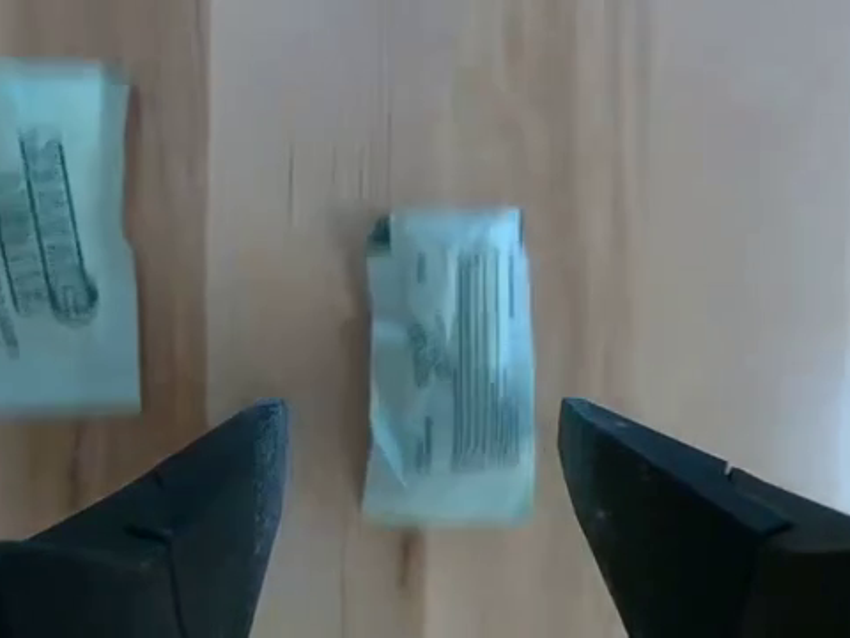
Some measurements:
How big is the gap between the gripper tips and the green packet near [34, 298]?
It's 7.5 cm.
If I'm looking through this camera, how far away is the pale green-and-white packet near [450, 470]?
Maybe 11.2 cm.
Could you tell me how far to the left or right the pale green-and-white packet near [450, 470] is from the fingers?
It's 0.4 cm to the right.
